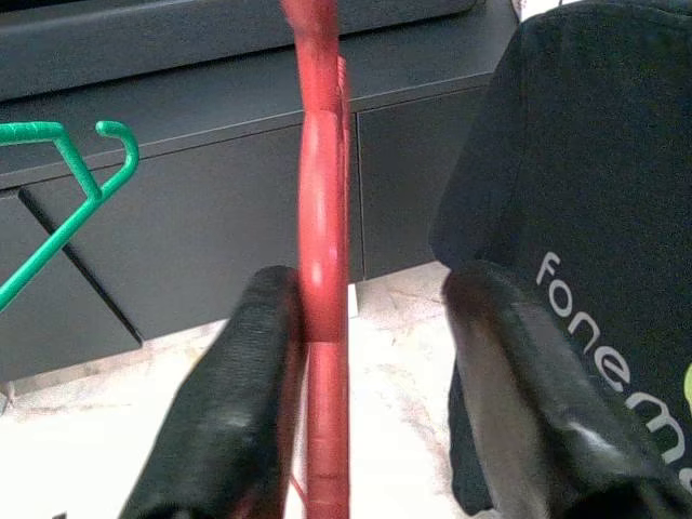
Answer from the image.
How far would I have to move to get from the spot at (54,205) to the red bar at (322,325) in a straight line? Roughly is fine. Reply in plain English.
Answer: 48 cm or so.
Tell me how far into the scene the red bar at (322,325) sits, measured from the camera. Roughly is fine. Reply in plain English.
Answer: About 9 cm.
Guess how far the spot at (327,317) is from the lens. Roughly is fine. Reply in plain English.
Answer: Estimated at 9 cm.
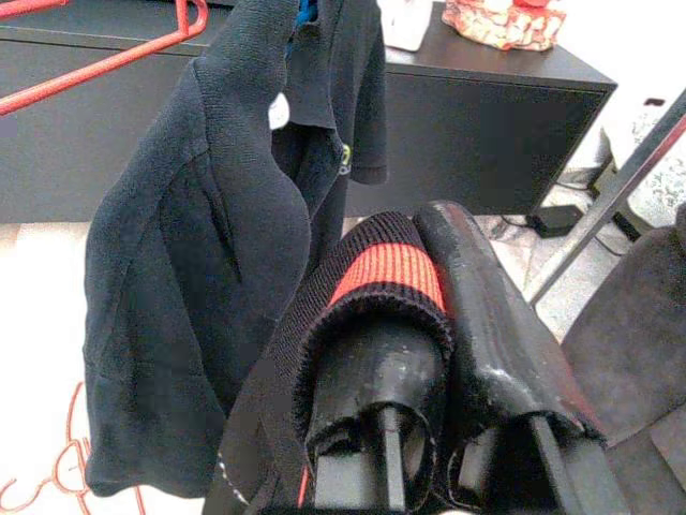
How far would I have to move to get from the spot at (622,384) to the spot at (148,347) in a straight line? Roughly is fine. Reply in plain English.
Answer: 72 cm or so.
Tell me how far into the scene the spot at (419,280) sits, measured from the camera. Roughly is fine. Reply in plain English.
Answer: About 6 cm.
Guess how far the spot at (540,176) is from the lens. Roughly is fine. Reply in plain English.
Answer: Estimated at 90 cm.
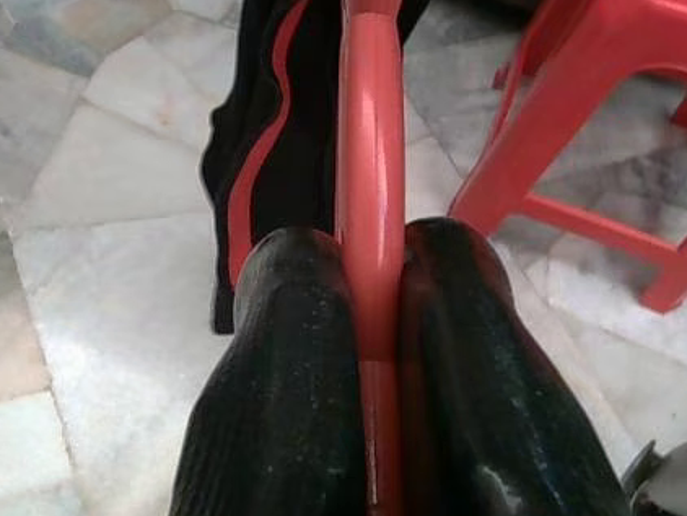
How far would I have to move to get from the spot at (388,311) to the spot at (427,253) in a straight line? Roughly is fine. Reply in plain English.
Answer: 1 cm or so.
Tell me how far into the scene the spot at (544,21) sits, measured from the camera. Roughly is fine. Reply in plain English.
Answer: About 90 cm.
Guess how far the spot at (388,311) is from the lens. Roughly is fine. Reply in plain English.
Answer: Estimated at 8 cm.
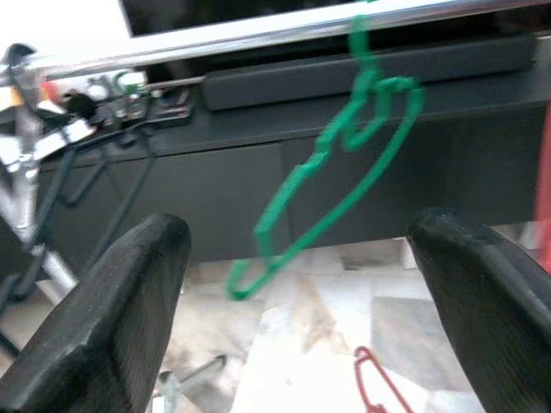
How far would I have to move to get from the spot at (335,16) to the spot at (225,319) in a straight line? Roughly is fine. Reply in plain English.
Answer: 90 cm or so.
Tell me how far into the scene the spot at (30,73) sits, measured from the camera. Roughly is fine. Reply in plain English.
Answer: About 26 cm.
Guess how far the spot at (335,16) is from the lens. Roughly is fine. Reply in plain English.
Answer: Estimated at 25 cm.
